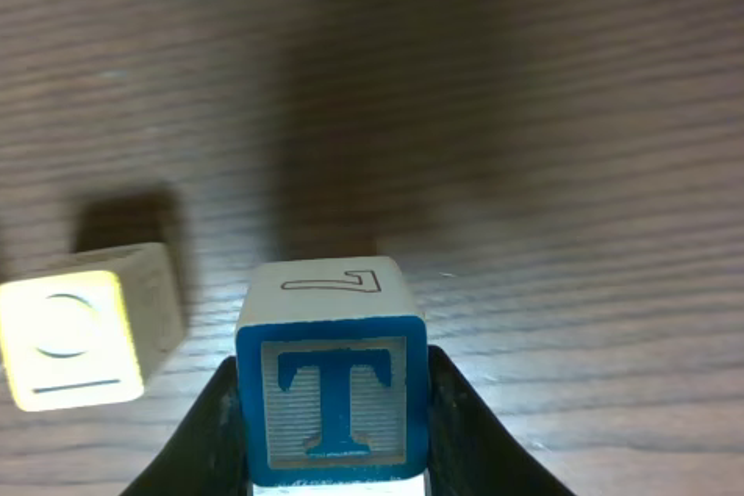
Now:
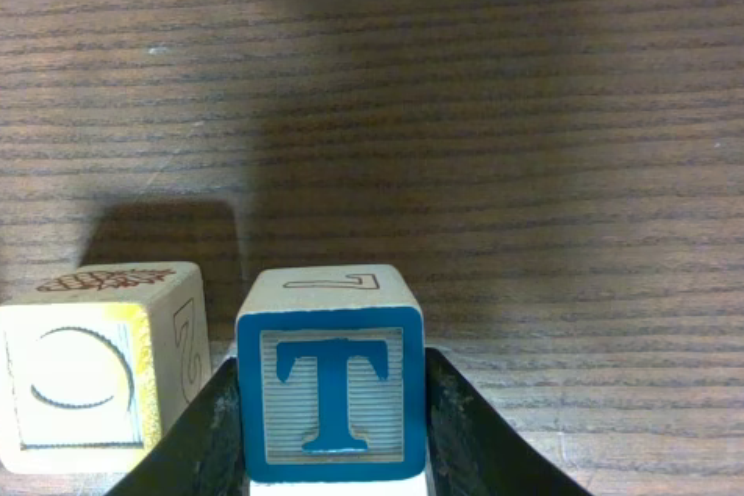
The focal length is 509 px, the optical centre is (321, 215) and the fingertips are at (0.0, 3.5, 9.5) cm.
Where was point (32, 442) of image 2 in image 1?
[41, 386]
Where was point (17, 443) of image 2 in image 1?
[31, 389]
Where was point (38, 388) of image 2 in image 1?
[40, 345]
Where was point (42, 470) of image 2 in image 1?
[51, 406]
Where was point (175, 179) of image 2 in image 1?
[140, 175]
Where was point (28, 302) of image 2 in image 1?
[25, 279]
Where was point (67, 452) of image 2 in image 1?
[68, 392]
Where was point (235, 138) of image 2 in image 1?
[185, 138]
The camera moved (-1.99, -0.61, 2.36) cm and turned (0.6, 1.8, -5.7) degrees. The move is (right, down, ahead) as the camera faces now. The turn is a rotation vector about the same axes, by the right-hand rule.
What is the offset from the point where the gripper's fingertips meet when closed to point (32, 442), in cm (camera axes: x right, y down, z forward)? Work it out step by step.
Match in image 1: (41, 386)
Lens distortion: small
With the camera's turn undone = (41, 386) rotated by (-0.6, -1.8, 5.7) degrees = (2, 365)
Disparity in y = 365 - 442 = -77 px
Pixels from centre = 365 - 215 = 150 px
Depth = (focal length * move down - pixels from centre * move ahead) / disparity = (509 * (-0.61) - 150 * 2.36) / (-77) = (-310.49 - 354) / (-77) = -664.49 / (-77) = 8.6 cm
Right of the camera = (x - centre x) * depth / focal length = (32 - 321) * 8.6 / 509 = -4.9 cm
Down from the camera = (y - centre y) * depth / focal length = (442 - 215) * 8.6 / 509 = 3.8 cm
Offset = (right, down, depth) - fingertips = (-4.9, 3.8, 8.6) - (0.0, 3.5, 9.5) = (-4.9, 0.3, -0.9) cm
Between the fingers? maybe
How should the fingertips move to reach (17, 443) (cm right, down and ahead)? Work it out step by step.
Match in image 1: (31, 389)
Lens distortion: small
With the camera's turn undone = (31, 389) rotated by (-0.6, -1.8, 5.7) degrees = (-8, 367)
Disparity in y = 367 - 443 = -76 px
Pixels from centre = 367 - 215 = 152 px
Depth = (focal length * move down - pixels from centre * move ahead) / disparity = (509 * (-0.61) - 152 * 2.36) / (-76) = (-310.49 - 358.72) / (-76) = -669.21 / (-76) = 8.8 cm
Right of the camera = (x - centre x) * depth / focal length = (17 - 321) * 8.8 / 509 = -5.3 cm
Down from the camera = (y - centre y) * depth / focal length = (443 - 215) * 8.8 / 509 = 3.9 cm
Offset = (right, down, depth) - fingertips = (-5.3, 3.9, 8.8) - (0.0, 3.5, 9.5) = (-5.3, 0.4, -0.7) cm
Between the fingers? no
